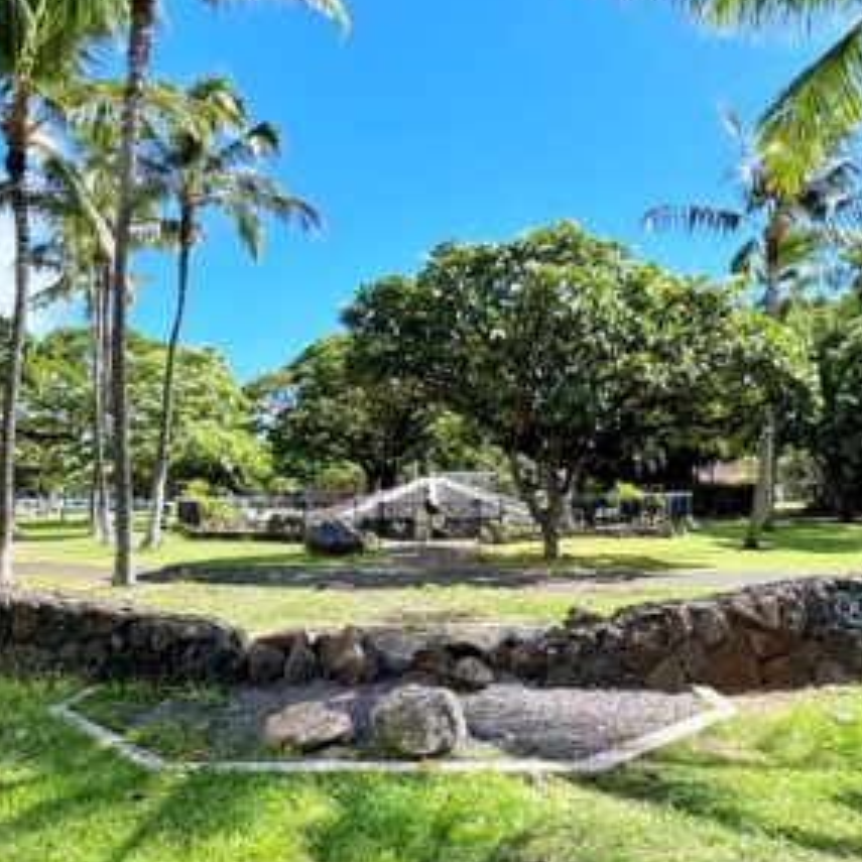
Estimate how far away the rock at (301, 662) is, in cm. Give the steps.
Endpoints: (300, 639), (300, 685)
Physical span ≈ 33.3 cm
Span in pixels = 685 - 639 = 46 px
Focal length ≈ 940 px
Distance from the camera = focal length * physical span / span in pixels = 940 * 33.3 / 46 = 680.5 cm
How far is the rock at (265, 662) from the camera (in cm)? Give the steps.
Endpoints: (258, 640), (258, 685)
Physical span ≈ 32.7 cm
Span in pixels = 685 - 640 = 45 px
Distance from the camera = focal length * physical span / span in pixels = 940 * 32.7 / 45 = 683.1 cm
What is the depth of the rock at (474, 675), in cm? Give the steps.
Endpoints: (447, 673), (494, 673)
Physical span ≈ 32.4 cm
Span in pixels = 494 - 447 = 47 px
Distance from the camera = focal length * physical span / span in pixels = 940 * 32.4 / 47 = 648.0 cm
